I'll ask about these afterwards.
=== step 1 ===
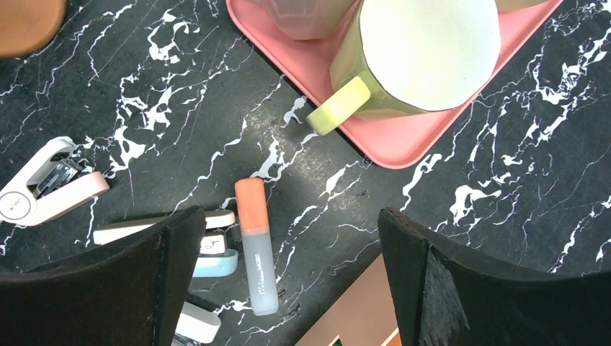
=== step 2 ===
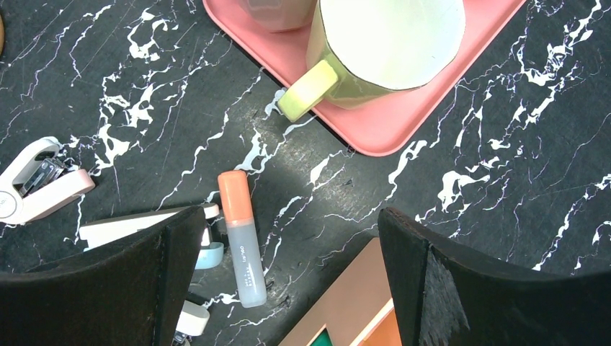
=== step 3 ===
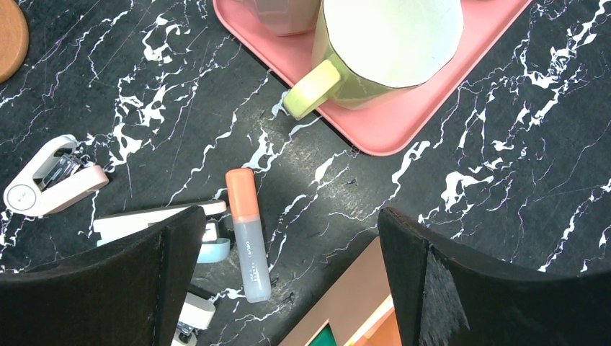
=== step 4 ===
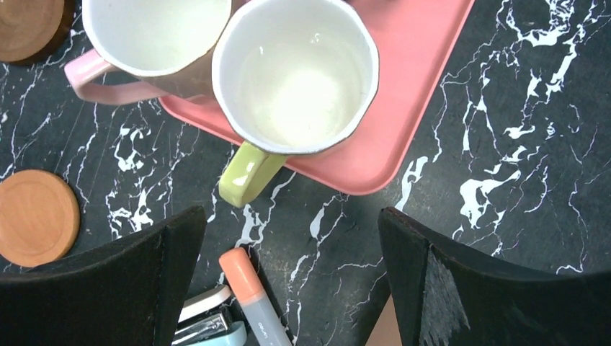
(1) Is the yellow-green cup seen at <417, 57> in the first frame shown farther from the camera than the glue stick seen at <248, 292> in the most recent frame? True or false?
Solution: false
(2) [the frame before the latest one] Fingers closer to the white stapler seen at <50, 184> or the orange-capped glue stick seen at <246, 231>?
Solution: the orange-capped glue stick
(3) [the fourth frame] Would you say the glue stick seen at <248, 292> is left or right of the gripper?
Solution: left
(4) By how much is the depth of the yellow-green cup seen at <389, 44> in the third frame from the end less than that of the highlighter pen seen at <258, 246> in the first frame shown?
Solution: 3.6 inches
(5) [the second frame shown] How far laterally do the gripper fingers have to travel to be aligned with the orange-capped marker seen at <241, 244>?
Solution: 1.8 inches to the left
